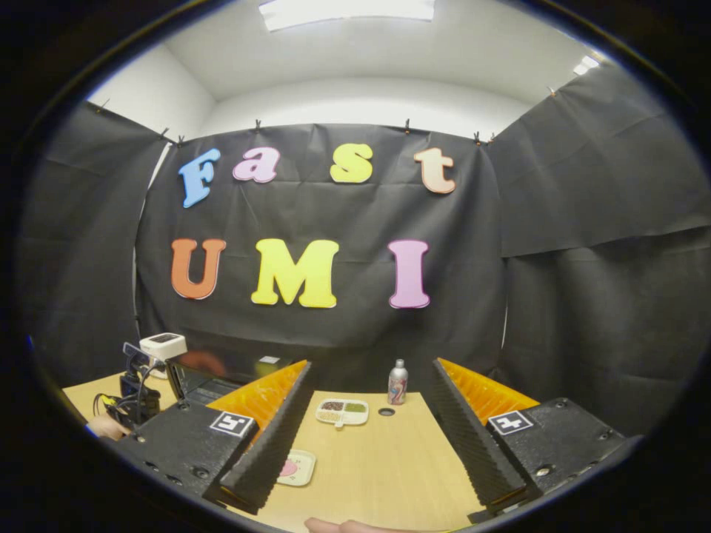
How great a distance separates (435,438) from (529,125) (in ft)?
4.37

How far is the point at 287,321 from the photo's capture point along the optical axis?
89.4 cm

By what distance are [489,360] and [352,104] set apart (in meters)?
1.78

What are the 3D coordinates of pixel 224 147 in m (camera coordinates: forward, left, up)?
(0.945, 0.685, 0.694)

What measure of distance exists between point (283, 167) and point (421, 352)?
108.0cm

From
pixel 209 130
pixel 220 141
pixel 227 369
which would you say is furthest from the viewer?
pixel 209 130

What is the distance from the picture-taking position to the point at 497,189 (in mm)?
926

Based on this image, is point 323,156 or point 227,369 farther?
point 323,156

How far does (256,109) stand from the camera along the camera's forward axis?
1199 mm

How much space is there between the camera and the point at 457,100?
1223mm

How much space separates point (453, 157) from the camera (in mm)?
971

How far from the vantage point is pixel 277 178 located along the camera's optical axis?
38.01 inches

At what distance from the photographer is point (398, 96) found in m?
1.23

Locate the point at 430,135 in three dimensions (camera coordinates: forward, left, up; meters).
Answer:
(1.006, -0.373, 0.763)

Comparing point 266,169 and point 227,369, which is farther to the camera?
point 266,169

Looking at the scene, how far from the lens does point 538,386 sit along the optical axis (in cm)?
53.0

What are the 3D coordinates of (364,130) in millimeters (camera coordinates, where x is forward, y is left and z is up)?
(1018, -33, 775)

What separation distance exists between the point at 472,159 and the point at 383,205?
55.1 centimetres

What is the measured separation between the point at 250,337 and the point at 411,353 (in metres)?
0.65

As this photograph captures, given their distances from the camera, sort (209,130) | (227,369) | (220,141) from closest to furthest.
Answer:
(227,369) → (220,141) → (209,130)

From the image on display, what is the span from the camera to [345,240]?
94.0 cm

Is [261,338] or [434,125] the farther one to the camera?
[434,125]

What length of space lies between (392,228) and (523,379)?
853 mm
